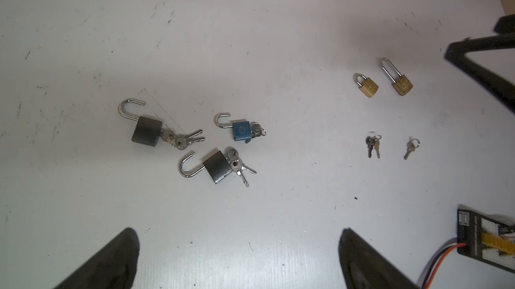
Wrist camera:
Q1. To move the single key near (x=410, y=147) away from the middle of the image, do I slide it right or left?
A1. right

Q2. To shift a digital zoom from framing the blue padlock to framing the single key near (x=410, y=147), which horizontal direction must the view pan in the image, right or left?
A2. right

